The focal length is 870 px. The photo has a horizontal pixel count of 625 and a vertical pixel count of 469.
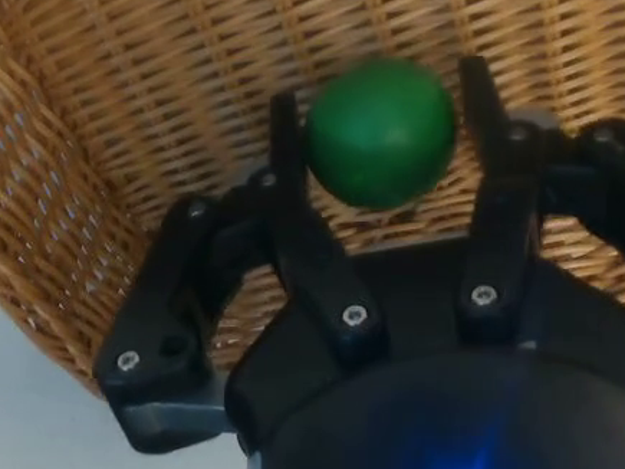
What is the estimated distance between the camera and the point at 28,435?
43.2 centimetres

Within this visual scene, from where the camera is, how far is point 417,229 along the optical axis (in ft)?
1.03

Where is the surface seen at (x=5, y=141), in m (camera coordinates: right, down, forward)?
(-0.097, -0.029, 0.275)

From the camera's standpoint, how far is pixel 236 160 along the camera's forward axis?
30.2cm

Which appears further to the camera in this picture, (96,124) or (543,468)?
(96,124)

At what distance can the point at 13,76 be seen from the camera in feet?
0.91

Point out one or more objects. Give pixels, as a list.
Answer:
- ball (378,134)

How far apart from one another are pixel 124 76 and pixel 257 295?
98 millimetres

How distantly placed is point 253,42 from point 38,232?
94 mm

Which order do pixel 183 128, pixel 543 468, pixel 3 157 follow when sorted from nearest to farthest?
pixel 543 468, pixel 3 157, pixel 183 128

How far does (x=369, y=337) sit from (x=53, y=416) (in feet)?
1.07

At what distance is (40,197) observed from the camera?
0.29 meters

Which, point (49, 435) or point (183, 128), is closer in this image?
point (183, 128)

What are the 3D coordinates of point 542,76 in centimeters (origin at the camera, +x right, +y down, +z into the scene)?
(7.3, -5.0, 28.2)

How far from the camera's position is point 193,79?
0.927ft

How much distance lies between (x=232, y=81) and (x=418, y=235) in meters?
0.09

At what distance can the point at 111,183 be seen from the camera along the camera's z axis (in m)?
0.31

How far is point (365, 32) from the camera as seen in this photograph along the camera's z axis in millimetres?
272
